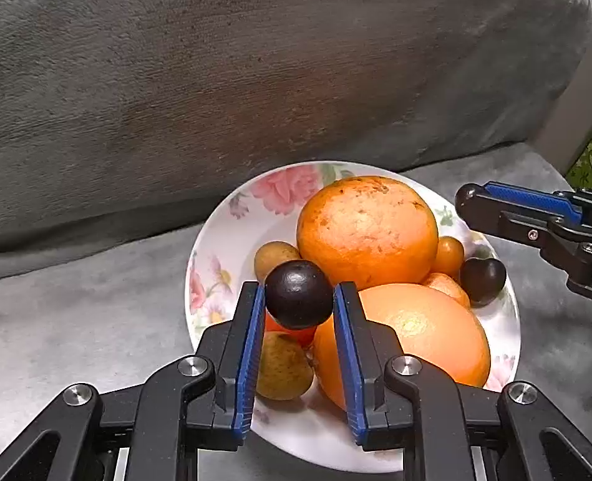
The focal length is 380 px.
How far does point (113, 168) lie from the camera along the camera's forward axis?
158 mm

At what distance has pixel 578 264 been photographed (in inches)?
4.67

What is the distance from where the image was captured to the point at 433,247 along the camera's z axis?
180 mm

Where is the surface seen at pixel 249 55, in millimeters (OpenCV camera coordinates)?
(-20, -77, 146)

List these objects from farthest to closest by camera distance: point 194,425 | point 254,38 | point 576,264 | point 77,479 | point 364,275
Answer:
point 364,275, point 254,38, point 576,264, point 194,425, point 77,479

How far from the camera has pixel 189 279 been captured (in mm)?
168

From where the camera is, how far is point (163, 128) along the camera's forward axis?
0.504 feet

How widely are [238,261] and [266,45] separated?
10.5cm

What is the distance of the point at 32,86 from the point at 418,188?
0.219 meters

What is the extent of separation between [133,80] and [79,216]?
0.088 metres

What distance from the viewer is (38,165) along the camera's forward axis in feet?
0.447

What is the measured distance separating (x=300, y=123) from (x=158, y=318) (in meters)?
0.126

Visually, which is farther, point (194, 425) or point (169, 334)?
point (169, 334)

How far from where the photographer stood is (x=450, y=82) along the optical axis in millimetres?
235

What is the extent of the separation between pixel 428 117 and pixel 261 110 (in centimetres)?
14.1

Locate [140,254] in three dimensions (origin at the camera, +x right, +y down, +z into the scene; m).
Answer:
(-0.087, 0.009, 0.203)

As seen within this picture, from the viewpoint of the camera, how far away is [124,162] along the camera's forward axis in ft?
0.519

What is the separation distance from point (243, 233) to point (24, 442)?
15.7 cm

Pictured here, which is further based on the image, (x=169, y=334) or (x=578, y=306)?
(x=578, y=306)

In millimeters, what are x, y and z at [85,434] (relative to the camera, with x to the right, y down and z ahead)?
(-40, 38, 58)

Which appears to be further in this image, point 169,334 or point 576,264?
point 169,334

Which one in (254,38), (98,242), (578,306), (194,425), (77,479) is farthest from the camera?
(578,306)

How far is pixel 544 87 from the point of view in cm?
29.5
